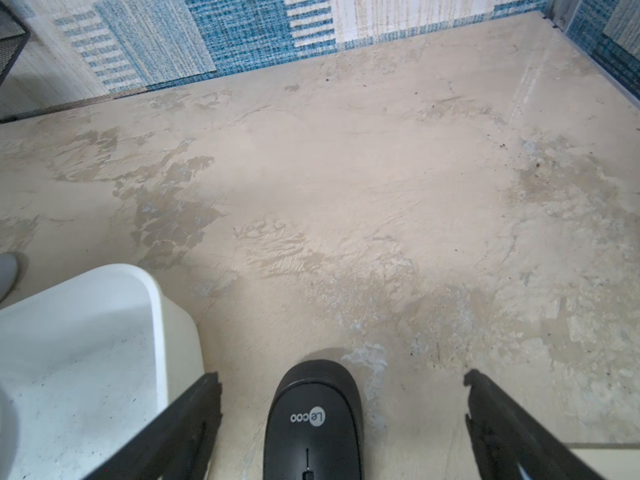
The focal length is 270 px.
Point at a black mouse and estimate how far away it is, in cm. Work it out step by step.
Position in the image: (314, 429)
Endpoints: (267, 420), (362, 420)
Span in the image = 362 - 267 = 95 px
Actual span ≈ 5.7 cm
Depth = focal length * actual span / span in the image = 270 * 5.7 / 95 = 16.2 cm
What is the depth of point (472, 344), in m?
0.194
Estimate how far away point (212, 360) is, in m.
0.214
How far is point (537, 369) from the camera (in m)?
0.181
